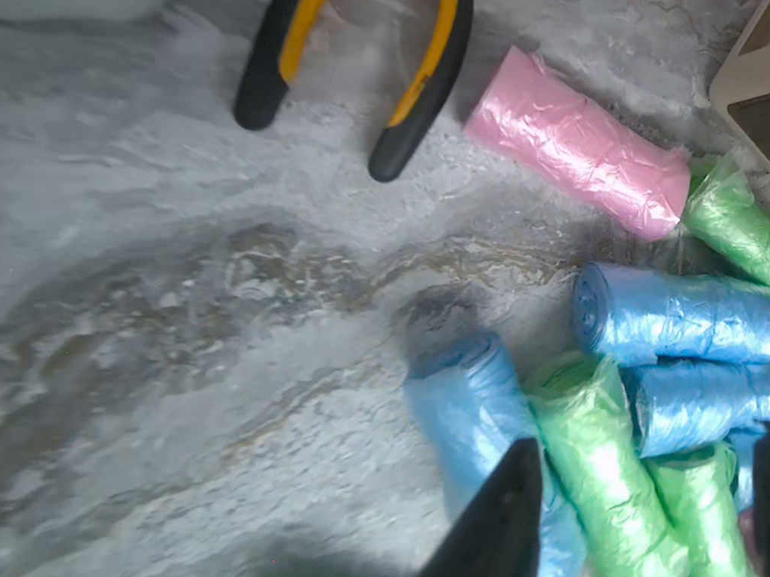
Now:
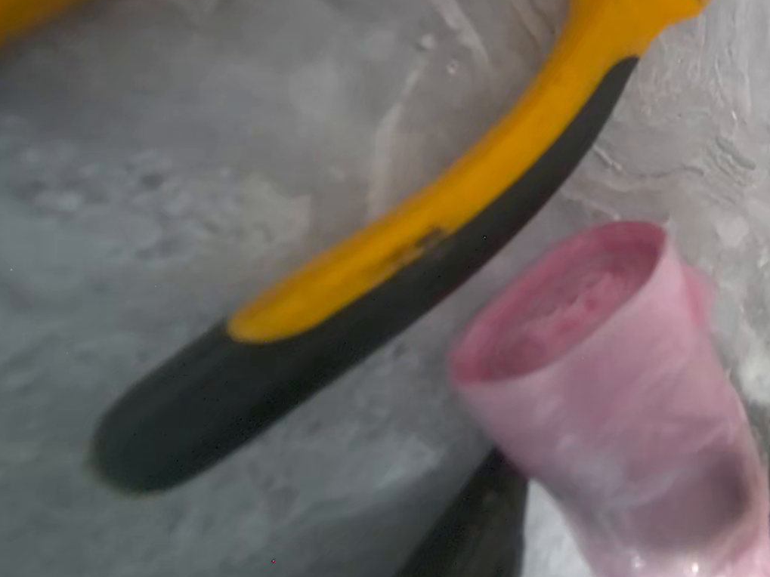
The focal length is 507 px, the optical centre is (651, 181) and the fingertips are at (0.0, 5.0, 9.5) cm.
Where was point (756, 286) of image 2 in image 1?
[613, 57]
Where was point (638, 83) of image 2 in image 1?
out of view
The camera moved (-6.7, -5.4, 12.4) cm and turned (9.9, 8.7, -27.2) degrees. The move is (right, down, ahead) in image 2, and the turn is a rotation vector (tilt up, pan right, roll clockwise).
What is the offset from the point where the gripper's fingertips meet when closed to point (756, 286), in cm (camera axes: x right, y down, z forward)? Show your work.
Match in image 1: (613, 57)
Lens distortion: small
Without the rotation = (613, 57) rotated by (-9.9, -8.7, 27.2) degrees = (580, 121)
Parallax in x = 580 - 756 = -176 px
Pixels from centre = 580 - 651 = -71 px
Depth = (focal length * move right - pixels from centre * move ahead) / parallax = (507 * (-6.7) - (-71) * 12.4) / (-176) = (-3396.9 - (-880.4)) / (-176) = -2516.5 / (-176) = 14.3 cm
Right of the camera ~ 3.0 cm
Down from the camera ~ 2.8 cm
Offset = (right, down, depth) - fingertips = (3.0, 2.8, 14.3) - (0.0, 5.0, 9.5) = (3.0, -2.2, 4.8) cm
Between the fingers? no
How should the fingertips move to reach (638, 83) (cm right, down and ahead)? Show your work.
Match in image 1: out of view, so can't triangulate
Depth by eye ~ 10.7 cm
Right of the camera ~ -0.3 cm
Down from the camera ~ -1.9 cm
Offset = (right, down, depth) - fingertips = (-0.3, -1.9, 10.7) - (0.0, 5.0, 9.5) = (-0.3, -6.9, 1.2) cm
Between the fingers? no
